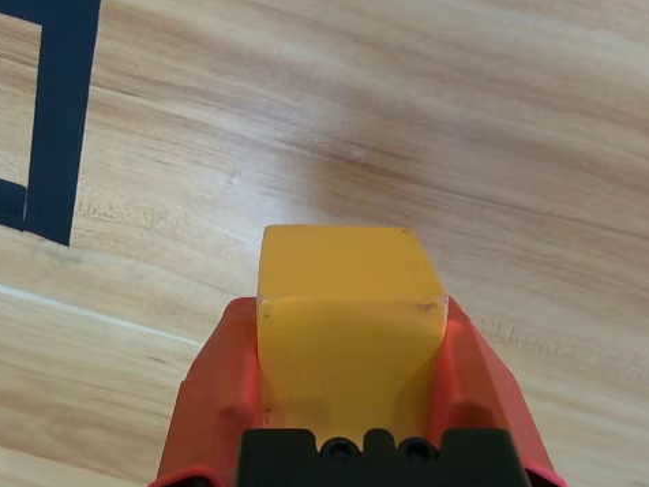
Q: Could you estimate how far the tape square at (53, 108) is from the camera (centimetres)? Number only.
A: 20.7
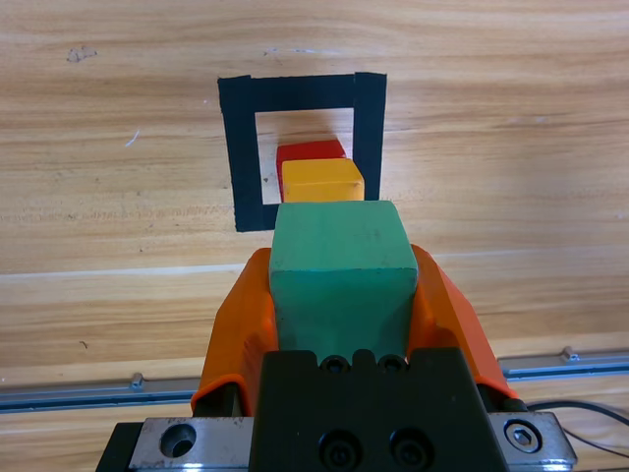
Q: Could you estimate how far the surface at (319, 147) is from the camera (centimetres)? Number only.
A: 24.3
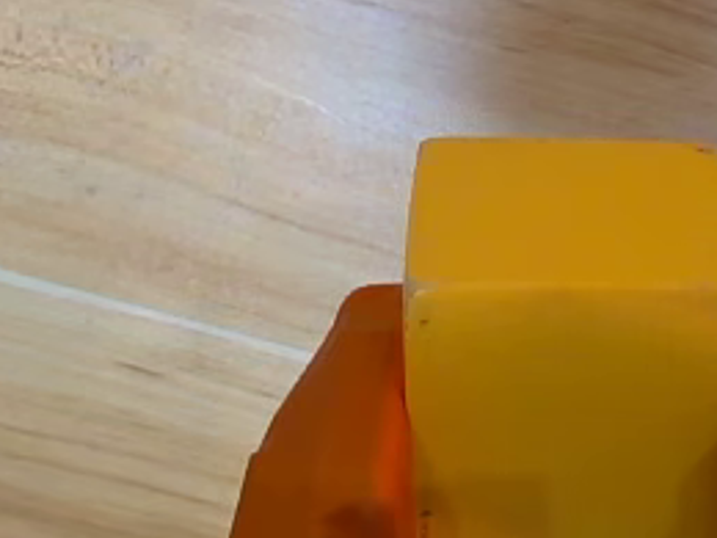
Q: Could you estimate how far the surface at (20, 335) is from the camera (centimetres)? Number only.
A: 24.0
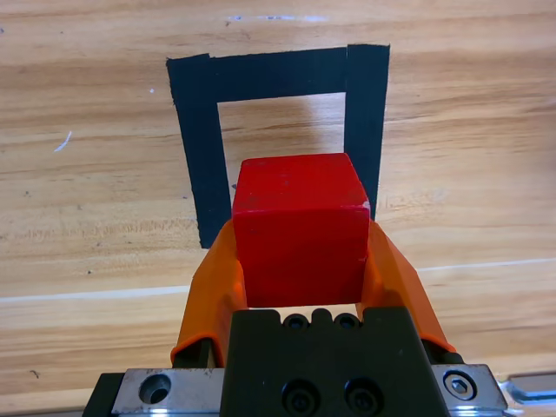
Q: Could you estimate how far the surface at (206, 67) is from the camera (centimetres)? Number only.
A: 15.7
